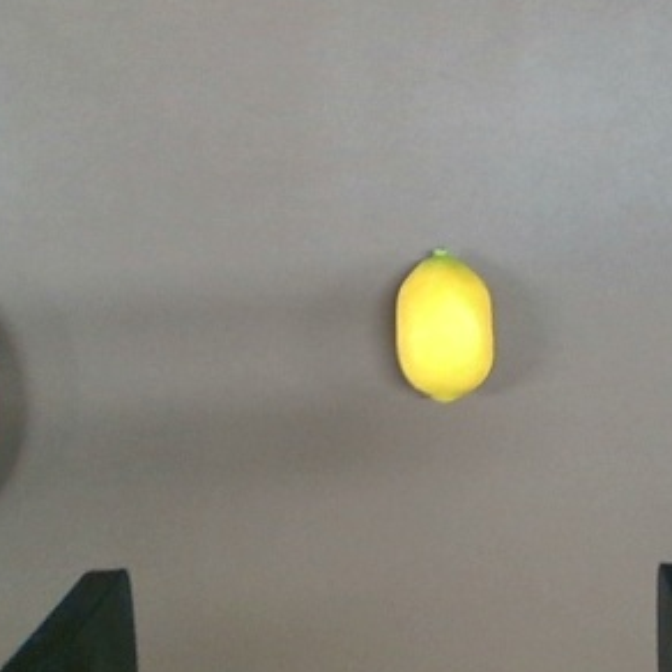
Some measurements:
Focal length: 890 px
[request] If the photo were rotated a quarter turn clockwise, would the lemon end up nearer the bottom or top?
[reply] bottom
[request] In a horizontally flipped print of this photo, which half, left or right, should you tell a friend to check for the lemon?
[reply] left
